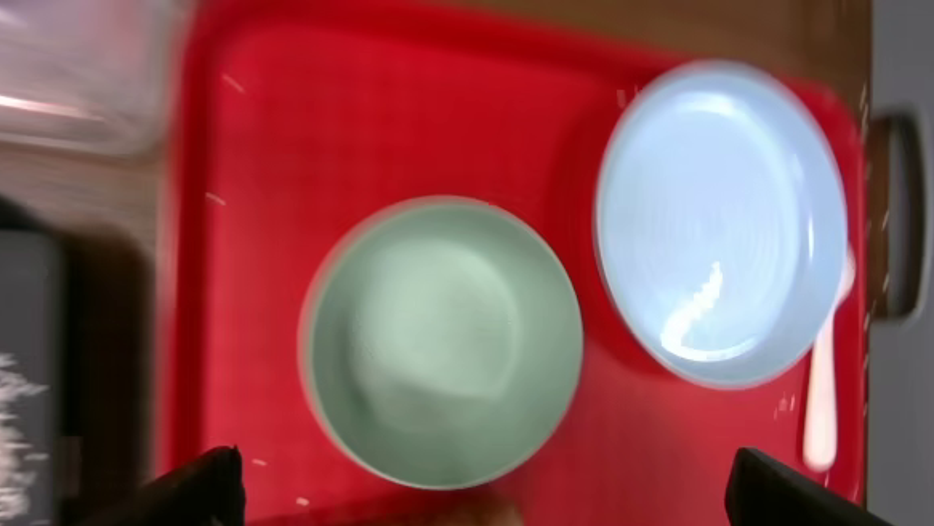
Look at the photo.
Question: Which side of the fingers is the white spoon @ [821, 400] on, and how far over? Measure in inches. Digits only. Use signs: + is left.
Answer: -8.7

Question: Going 6 in along the direction the fingers point: short of the white spoon @ [821, 400] still?
Answer: yes

